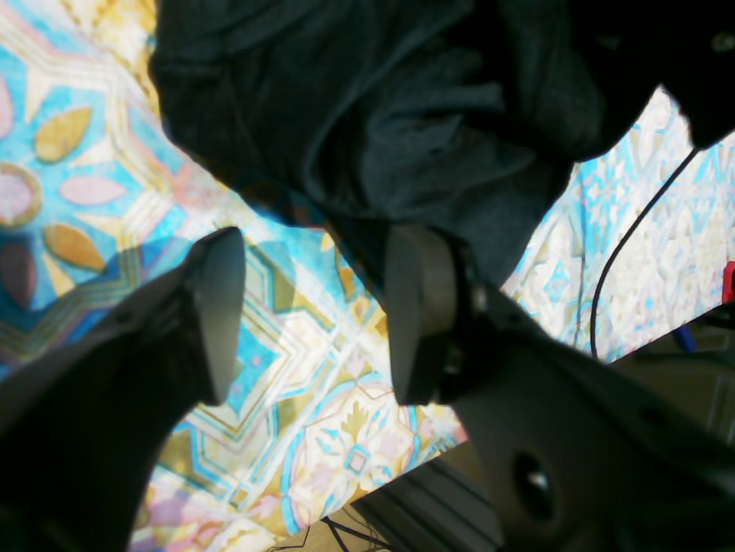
Measured from the camera, the surface at (648, 267) sits behind the surface at (23, 31) by 31.8 cm.
Measured from the camera, the surface at (687, 224) sits behind the surface at (69, 51) by 36.4 cm.
Measured from the camera, the surface at (566, 326) sits behind the surface at (416, 253) by 23.9 cm.
